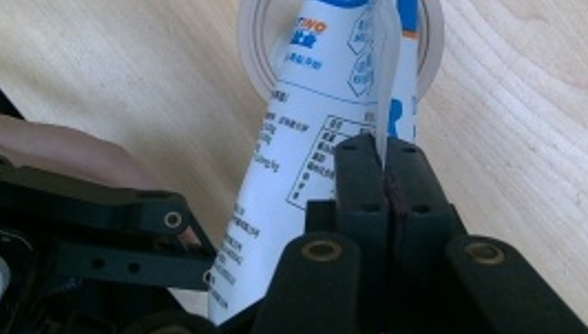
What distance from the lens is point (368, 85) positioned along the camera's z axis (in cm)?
13.2

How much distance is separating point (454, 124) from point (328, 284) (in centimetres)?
22.6

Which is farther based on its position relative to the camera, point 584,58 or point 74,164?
point 584,58

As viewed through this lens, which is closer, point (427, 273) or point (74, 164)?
point (427, 273)

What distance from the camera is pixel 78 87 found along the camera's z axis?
11.10 inches

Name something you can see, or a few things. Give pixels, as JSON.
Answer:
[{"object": "clear jar", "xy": [255, 16]}]

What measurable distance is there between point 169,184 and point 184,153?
0.065 feet

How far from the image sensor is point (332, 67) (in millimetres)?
139

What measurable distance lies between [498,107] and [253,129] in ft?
0.465

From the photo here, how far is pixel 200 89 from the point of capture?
0.278 metres

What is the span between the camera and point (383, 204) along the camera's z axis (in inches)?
3.24

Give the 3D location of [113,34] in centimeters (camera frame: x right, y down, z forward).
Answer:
(-10.1, -7.5, 28.0)

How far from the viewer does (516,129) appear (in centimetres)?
26.8

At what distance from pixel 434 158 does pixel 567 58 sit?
97 millimetres

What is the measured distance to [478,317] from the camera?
6.0cm

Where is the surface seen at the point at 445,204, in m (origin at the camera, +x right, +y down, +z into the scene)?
(0.026, 0.006, 0.080)

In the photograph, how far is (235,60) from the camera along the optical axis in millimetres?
276

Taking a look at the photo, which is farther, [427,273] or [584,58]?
[584,58]
